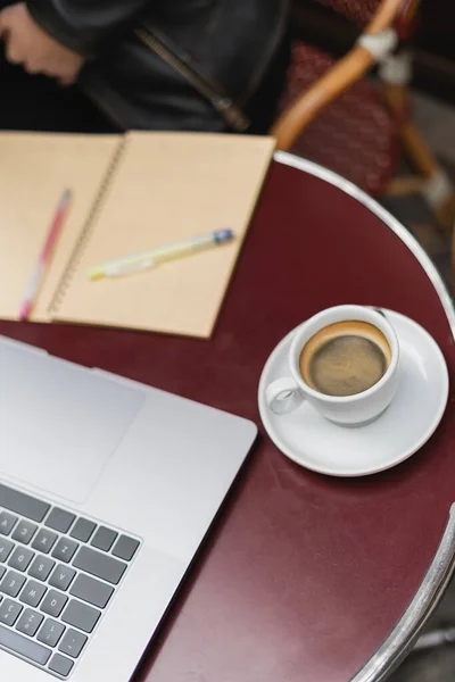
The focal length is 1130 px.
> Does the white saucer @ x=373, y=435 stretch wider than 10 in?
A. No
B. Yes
A
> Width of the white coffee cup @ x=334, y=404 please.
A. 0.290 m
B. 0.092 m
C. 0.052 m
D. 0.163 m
B
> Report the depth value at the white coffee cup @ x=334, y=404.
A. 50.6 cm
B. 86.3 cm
B
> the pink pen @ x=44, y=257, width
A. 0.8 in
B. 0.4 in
B
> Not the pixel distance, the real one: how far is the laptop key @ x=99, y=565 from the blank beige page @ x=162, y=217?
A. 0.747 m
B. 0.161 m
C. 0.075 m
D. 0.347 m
D
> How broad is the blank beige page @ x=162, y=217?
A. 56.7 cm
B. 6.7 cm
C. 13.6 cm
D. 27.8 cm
C
